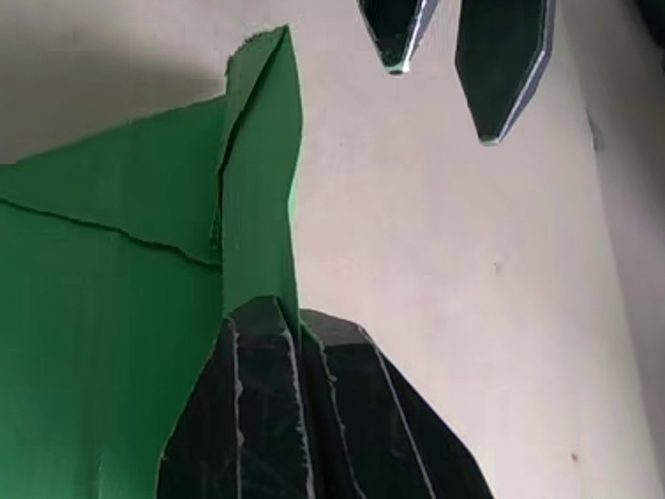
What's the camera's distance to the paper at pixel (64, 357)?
Around 13.4 cm.

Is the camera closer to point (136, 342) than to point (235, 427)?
nope

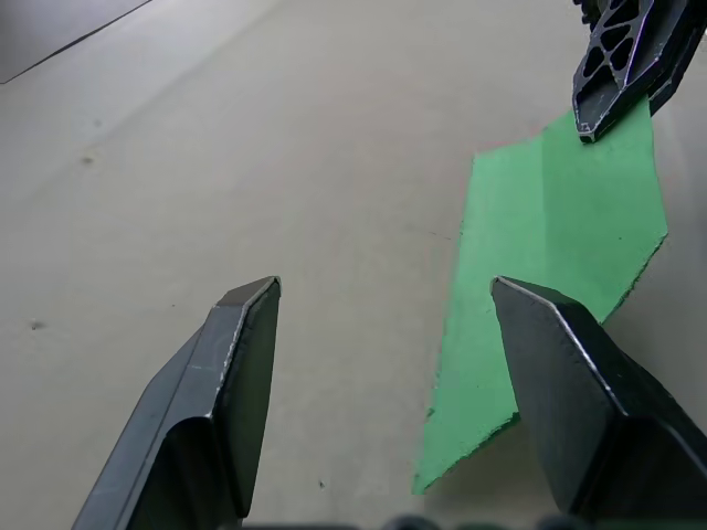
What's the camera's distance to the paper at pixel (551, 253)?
Around 14.8 cm.

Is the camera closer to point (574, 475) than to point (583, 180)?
yep

